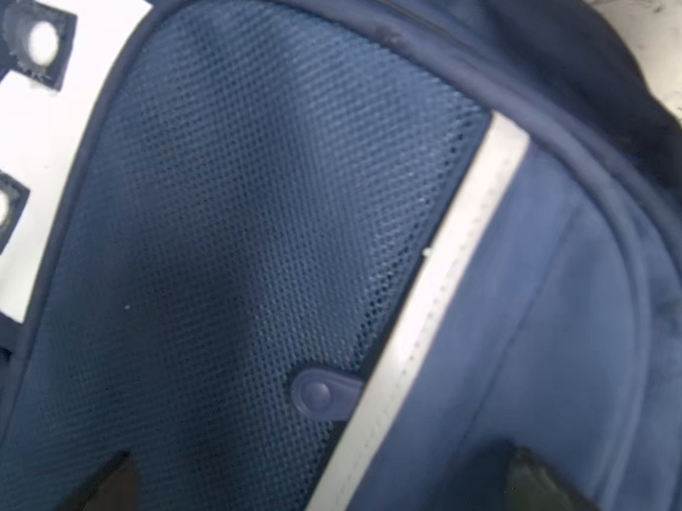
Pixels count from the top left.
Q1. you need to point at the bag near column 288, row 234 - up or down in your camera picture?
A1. up

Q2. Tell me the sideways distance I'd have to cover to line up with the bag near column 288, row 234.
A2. 0.007 metres to the left

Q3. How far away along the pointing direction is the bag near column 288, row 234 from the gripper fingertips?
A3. 0.026 metres

